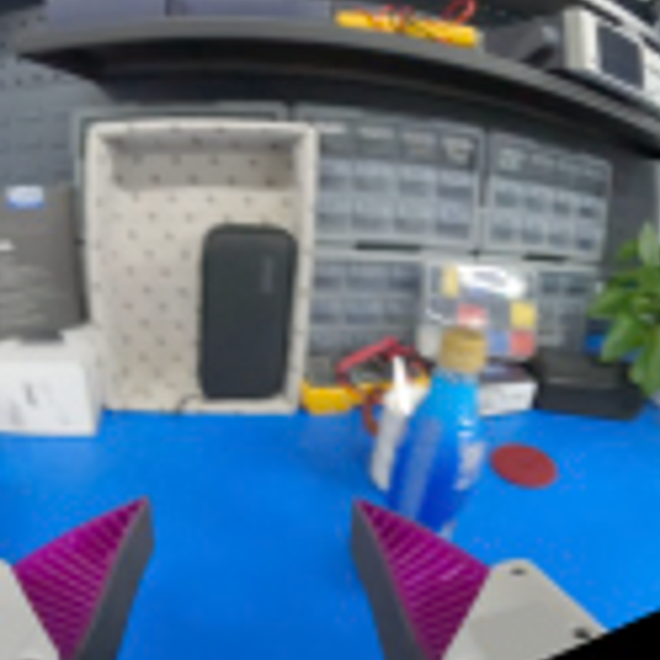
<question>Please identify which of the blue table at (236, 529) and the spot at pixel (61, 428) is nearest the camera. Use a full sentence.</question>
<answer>Of the blue table at (236, 529) and the spot at pixel (61, 428), the shallower in depth is the blue table at (236, 529).</answer>
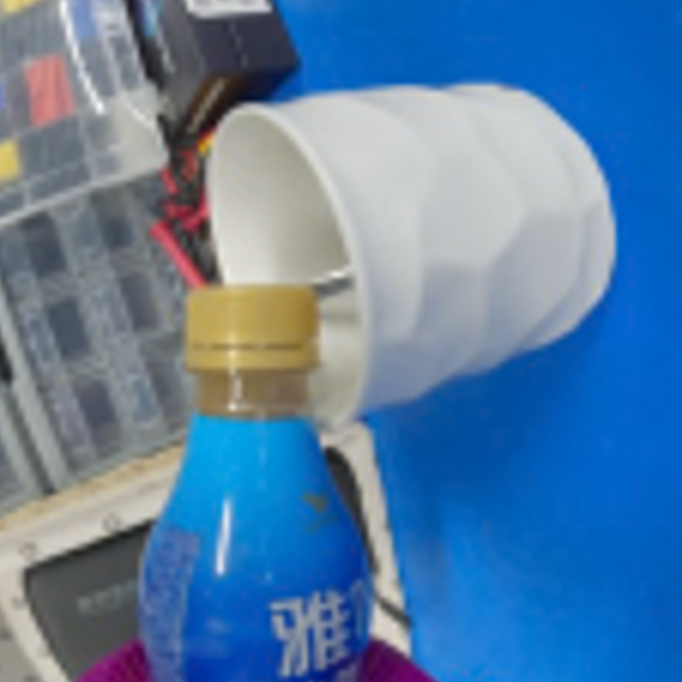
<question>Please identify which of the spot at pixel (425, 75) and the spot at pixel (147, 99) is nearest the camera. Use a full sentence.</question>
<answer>Of the spot at pixel (425, 75) and the spot at pixel (147, 99), the shallower in depth is the spot at pixel (425, 75).</answer>
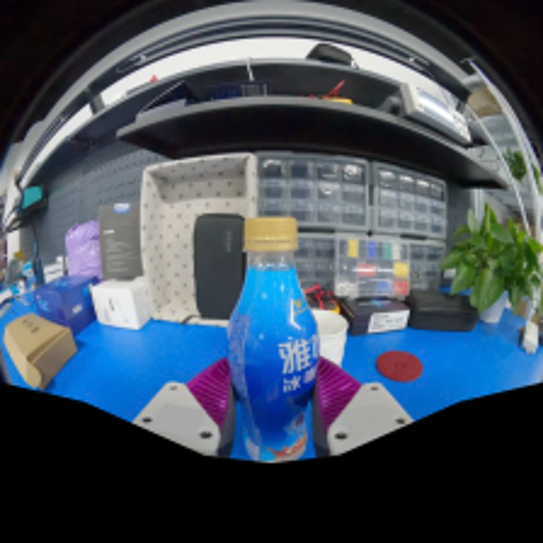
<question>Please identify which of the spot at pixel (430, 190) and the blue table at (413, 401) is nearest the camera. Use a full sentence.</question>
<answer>Of the spot at pixel (430, 190) and the blue table at (413, 401), the shallower in depth is the blue table at (413, 401).</answer>
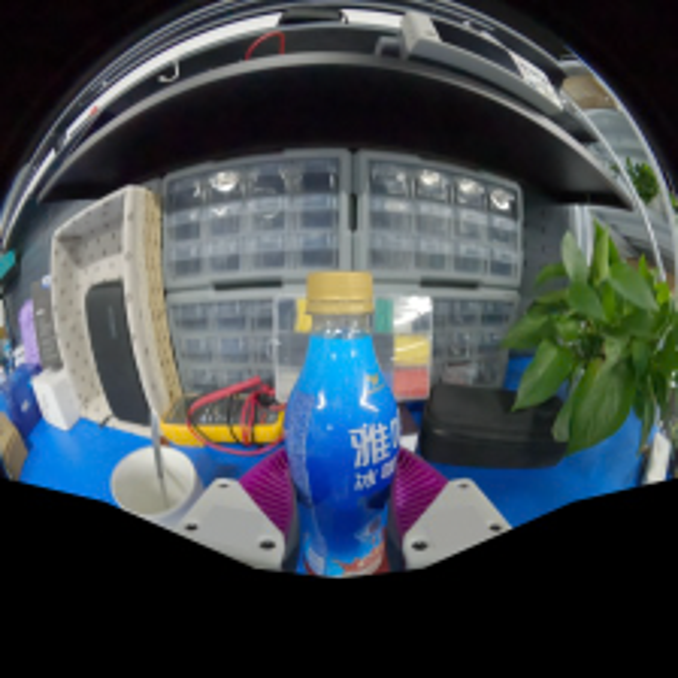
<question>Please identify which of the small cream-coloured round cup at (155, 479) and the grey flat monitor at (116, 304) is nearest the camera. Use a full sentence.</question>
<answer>Of the small cream-coloured round cup at (155, 479) and the grey flat monitor at (116, 304), the shallower in depth is the small cream-coloured round cup.</answer>
